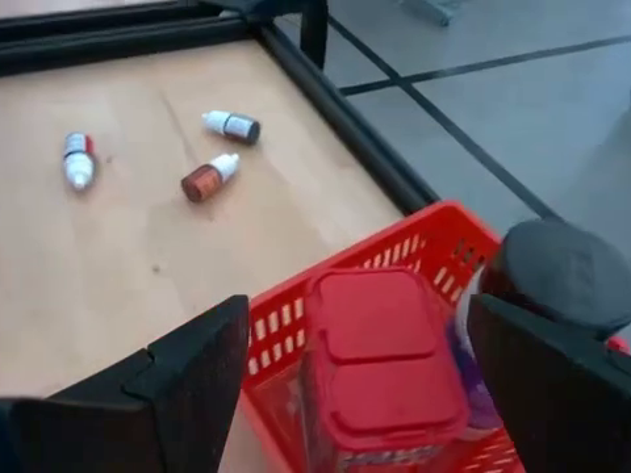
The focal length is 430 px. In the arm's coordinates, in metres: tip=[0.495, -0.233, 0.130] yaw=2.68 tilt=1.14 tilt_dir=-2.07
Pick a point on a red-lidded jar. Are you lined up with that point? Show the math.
Red-lidded jar: at (377, 352)
Going straight down, the gripper lands at: (341, 380)
Error right in the picture ≈ 0.013 m
Error up in the picture ≈ 0.010 m
Picture right, in the arm's axes = (cos(yaw), sin(yaw)) = (cos(2.68), sin(2.68)) = (-0.895, 0.445)
Picture up, in the arm's axes = (-sin(yaw), cos(yaw)) = (-0.445, -0.895)
Move = error right · picture right + error up · picture up = 0.013 · (-0.895, 0.445) + 0.010 · (-0.445, -0.895) = (-0.016, -0.003) m
Goal = tip + move = (0.495, -0.233) + (-0.016, -0.003) = (0.479, -0.236) m
Distance to move = √((-0.016)² + (-0.003)²) = 0.016 m
Lined up (within 0.02 m)? 0.016 < 0.02, so yes
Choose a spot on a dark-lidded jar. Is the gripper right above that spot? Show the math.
Dark-lidded jar: at (564, 273)
Going straight down, the gripper lands at: (341, 380)
Error right in the picture ≈ 0.068 m
Error up in the picture ≈ 0.023 m
Picture right, in the arm's axes = (cos(yaw), sin(yaw)) = (cos(2.68), sin(2.68)) = (-0.895, 0.445)
Picture up, in the arm's axes = (-sin(yaw), cos(yaw)) = (-0.445, -0.895)
Move = error right · picture right + error up · picture up = 0.068 · (-0.895, 0.445) + 0.023 · (-0.445, -0.895) = (-0.071, 0.010) m
Goal = tip + move = (0.495, -0.233) + (-0.071, 0.010) = (0.424, -0.223) m
Distance to move = √((-0.071)² + 0.010²) = 0.072 m
Lined up (within 0.02 m)? 0.072 ≥ 0.02, so no
